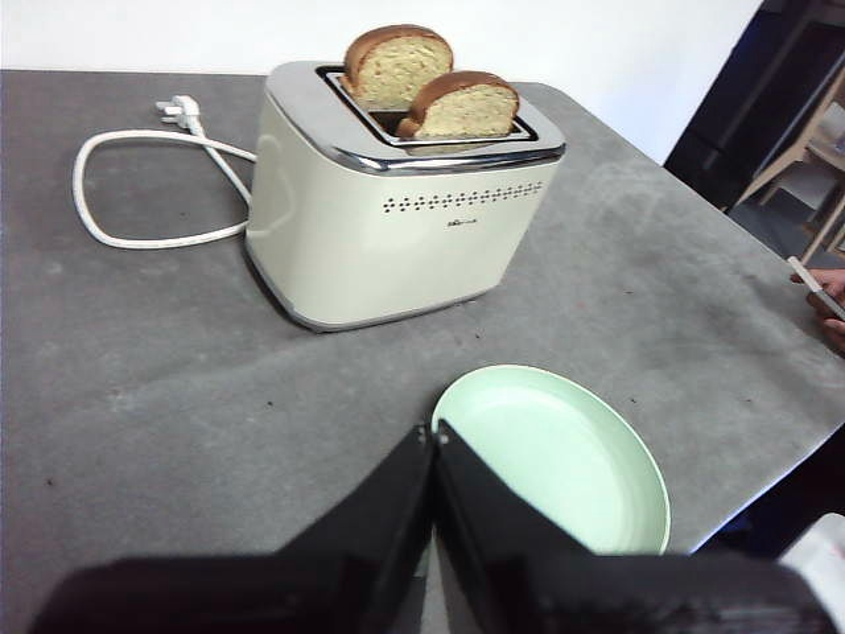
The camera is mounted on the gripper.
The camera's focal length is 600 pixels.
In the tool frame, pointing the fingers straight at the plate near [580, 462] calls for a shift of 12.4 cm to the right and 21.8 cm down.
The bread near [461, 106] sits 36.4 cm from the gripper's fingertips.
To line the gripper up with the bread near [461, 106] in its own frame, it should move 2.2 cm to the right and 6.3 cm up.
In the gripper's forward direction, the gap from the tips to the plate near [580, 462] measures 31.3 cm.
